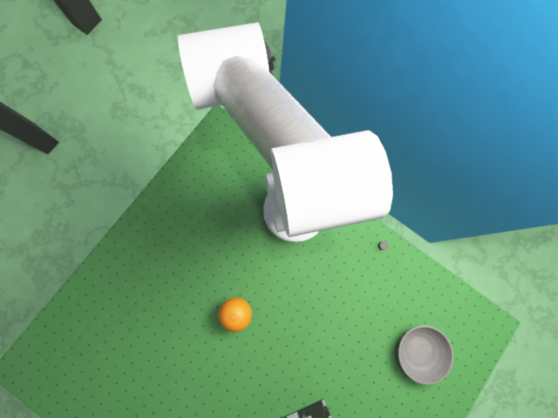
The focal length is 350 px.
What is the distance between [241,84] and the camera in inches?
17.99

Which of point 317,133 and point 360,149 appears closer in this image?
point 360,149

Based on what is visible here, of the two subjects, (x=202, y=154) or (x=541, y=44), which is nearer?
(x=541, y=44)

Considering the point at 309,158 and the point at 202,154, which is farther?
the point at 202,154

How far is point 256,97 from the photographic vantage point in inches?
17.39

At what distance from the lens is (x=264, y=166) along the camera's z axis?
31.98 inches

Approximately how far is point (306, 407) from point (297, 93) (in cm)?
93.6

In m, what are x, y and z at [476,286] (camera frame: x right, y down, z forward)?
(0.896, 0.350, 1.575)

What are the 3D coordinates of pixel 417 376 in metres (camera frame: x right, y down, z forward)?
(0.289, 0.351, 0.725)

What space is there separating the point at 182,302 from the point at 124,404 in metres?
0.231

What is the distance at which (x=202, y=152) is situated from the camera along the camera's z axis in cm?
81.1

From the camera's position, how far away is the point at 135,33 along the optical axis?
171.1 centimetres

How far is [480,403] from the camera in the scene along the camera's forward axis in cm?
149.1

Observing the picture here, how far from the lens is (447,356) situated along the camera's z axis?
732 mm

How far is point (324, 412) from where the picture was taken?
2.199 feet

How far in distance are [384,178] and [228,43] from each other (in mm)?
291

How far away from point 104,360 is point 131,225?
0.289m
